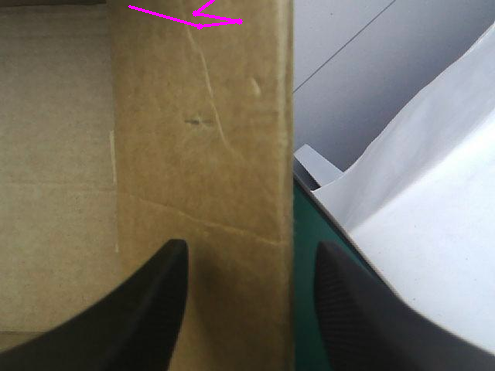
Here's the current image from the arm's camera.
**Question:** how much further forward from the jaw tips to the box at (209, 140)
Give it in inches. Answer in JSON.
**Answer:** {"estimate_in": 0.6}

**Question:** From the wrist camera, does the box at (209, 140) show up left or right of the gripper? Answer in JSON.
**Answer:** {"estimate": "left"}

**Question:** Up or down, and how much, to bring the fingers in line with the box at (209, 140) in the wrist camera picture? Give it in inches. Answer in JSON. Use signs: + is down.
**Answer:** {"down_in": -1.5}

